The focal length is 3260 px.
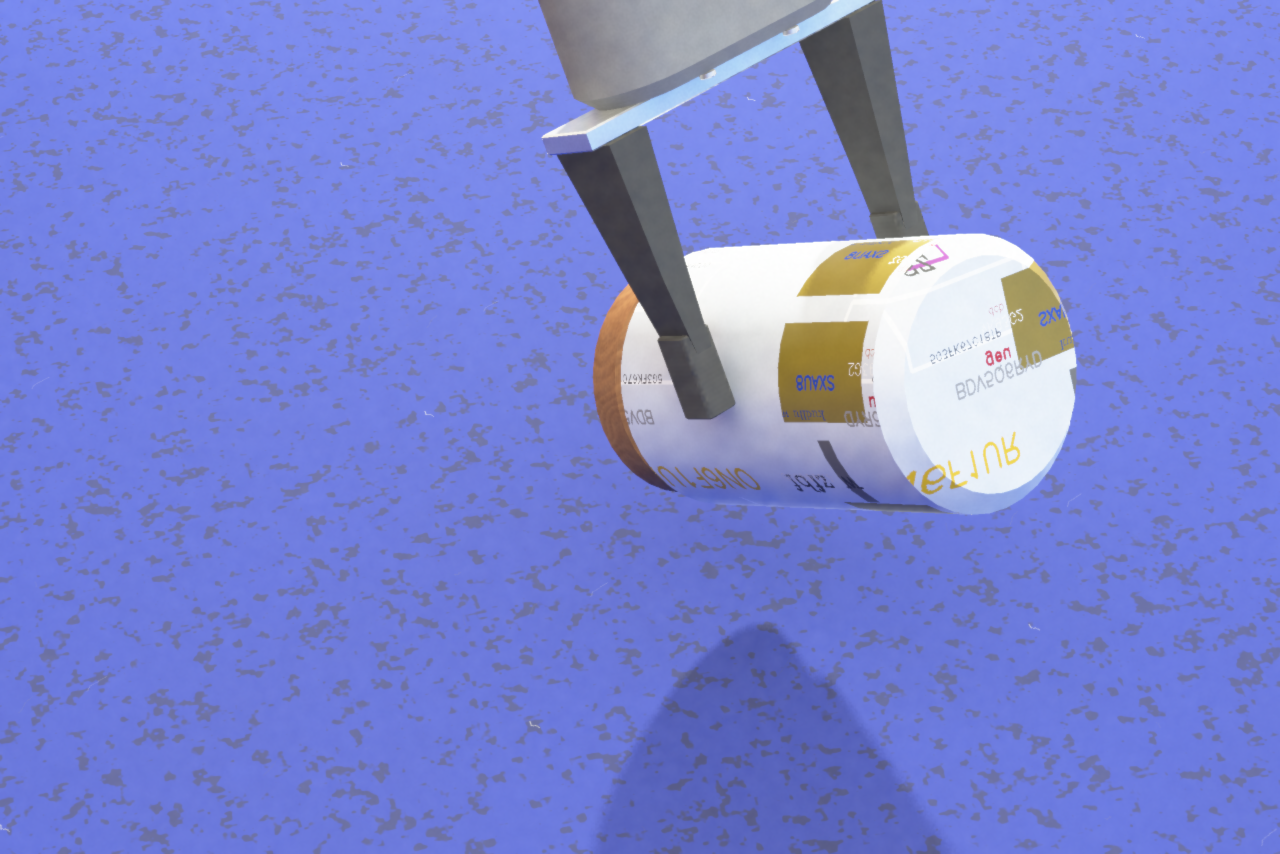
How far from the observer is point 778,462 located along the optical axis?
3.068 feet

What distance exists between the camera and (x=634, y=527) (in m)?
1.048

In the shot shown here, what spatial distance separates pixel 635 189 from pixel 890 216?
10.2 centimetres

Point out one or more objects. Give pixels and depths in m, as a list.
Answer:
- jar (853, 378): 0.896 m

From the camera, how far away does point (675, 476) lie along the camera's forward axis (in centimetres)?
98.1

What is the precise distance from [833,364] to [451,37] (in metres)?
0.430

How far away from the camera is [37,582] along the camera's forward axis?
3.394 ft

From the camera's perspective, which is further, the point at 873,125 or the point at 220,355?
the point at 220,355

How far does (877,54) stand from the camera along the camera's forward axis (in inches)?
37.78

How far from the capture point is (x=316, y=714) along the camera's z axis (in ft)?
3.224

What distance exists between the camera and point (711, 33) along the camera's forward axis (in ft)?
2.983

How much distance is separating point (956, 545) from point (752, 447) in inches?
4.85

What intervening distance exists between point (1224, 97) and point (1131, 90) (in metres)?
0.035

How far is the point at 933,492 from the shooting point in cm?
90.1

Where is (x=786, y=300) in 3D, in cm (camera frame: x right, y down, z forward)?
(4.2, -3.6, 92.7)

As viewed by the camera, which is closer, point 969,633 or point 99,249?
point 969,633

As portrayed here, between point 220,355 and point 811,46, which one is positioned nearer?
point 811,46

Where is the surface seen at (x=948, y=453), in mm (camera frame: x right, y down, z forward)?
(85, 7, 899)
